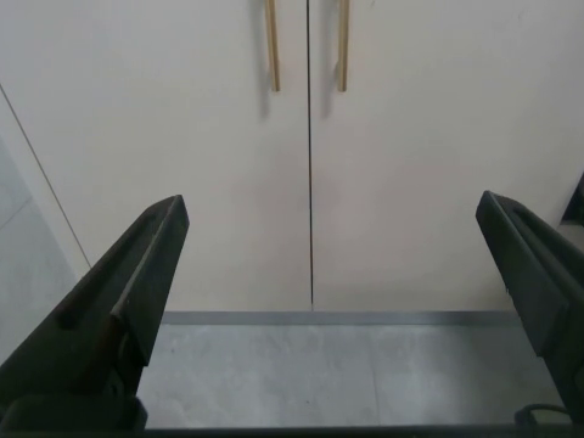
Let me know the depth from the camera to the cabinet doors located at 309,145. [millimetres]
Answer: About 535 millimetres from the camera.
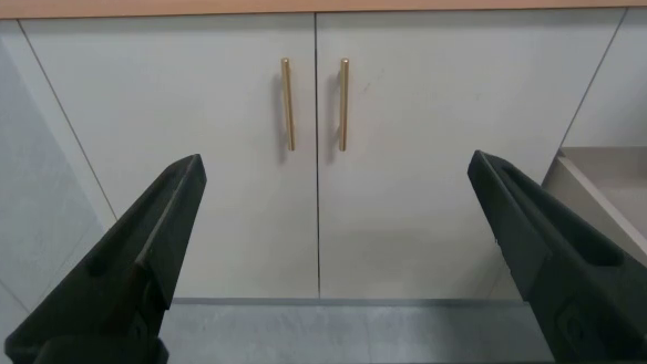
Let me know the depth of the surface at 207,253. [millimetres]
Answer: About 726 millimetres from the camera.
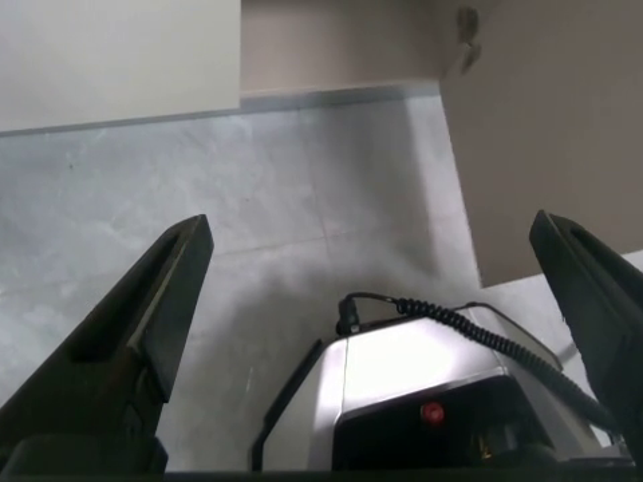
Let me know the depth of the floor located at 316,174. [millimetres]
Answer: About 816 millimetres from the camera.
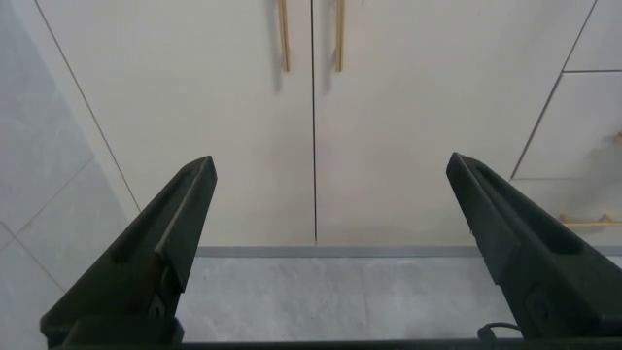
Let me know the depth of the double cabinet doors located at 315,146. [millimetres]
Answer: About 577 millimetres from the camera.
